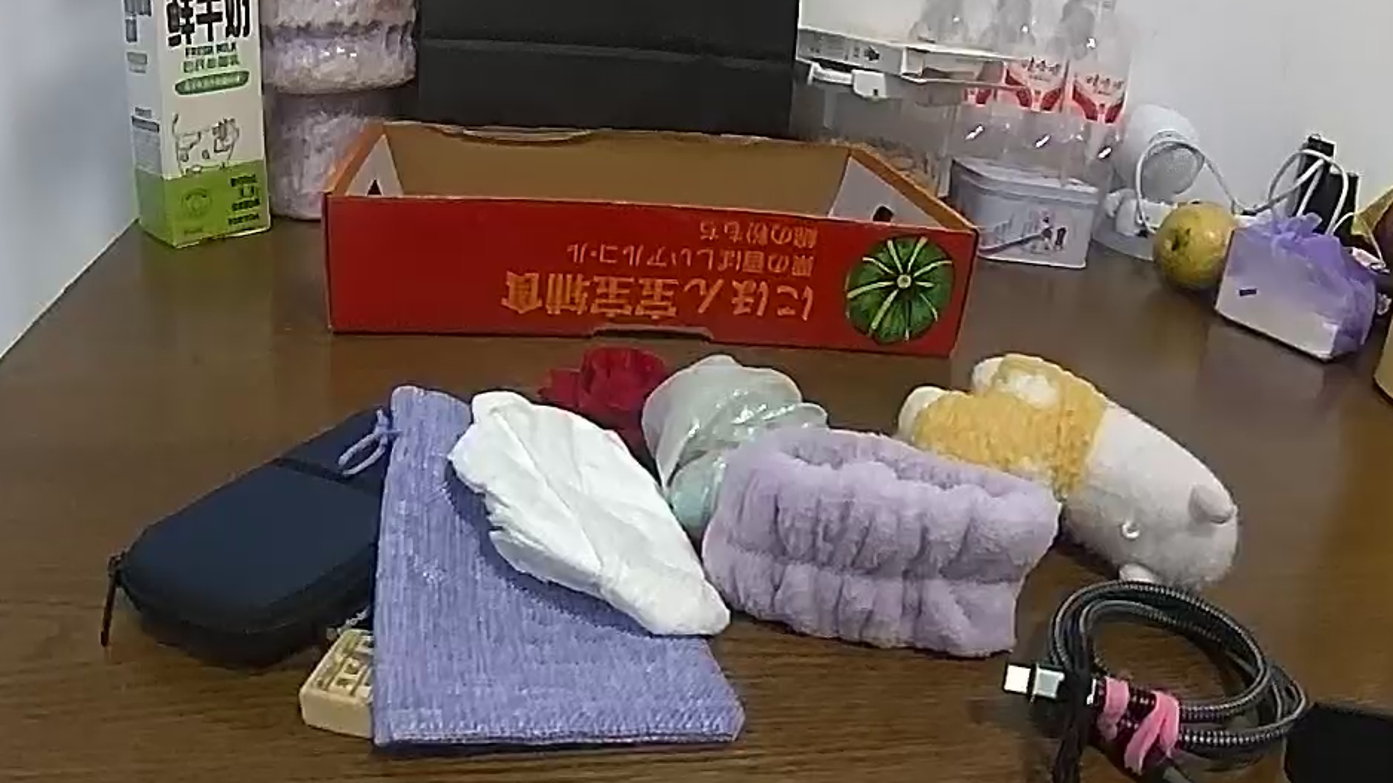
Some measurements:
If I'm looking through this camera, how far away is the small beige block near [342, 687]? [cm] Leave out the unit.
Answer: 28.8
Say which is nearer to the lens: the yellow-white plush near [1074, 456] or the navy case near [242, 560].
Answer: navy case
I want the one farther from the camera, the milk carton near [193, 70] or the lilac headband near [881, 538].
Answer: milk carton
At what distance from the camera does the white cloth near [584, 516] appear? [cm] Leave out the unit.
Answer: 33.3
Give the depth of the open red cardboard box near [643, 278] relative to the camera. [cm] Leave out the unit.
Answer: 52.8
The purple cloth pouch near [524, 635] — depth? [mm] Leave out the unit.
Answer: 318
